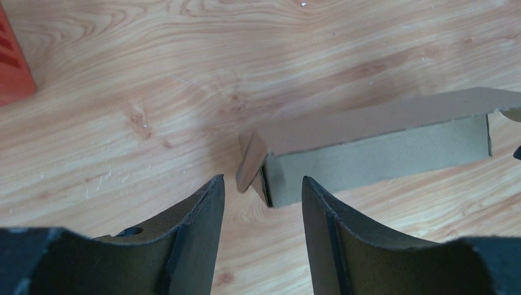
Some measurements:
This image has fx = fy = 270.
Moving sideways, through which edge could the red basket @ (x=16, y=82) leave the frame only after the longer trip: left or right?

right

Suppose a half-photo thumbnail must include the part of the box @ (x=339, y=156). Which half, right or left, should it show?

right

